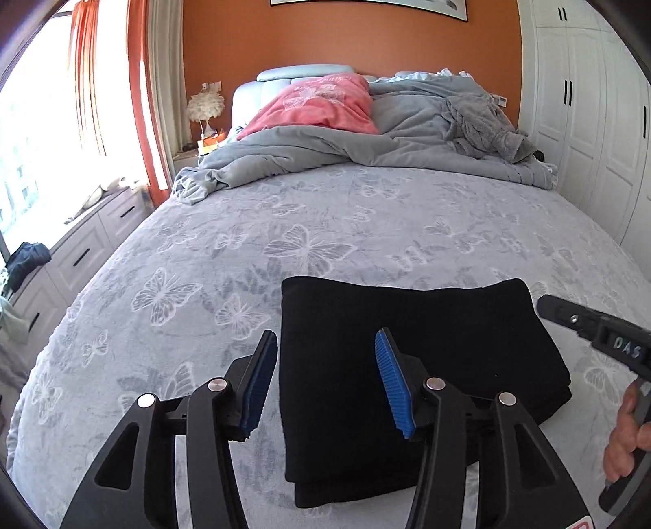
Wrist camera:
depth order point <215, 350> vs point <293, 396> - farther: point <215, 350>
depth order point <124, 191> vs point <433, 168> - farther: point <124, 191>
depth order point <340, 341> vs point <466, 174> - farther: point <466, 174>
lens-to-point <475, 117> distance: 82.8 cm
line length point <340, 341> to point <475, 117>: 118.1 cm
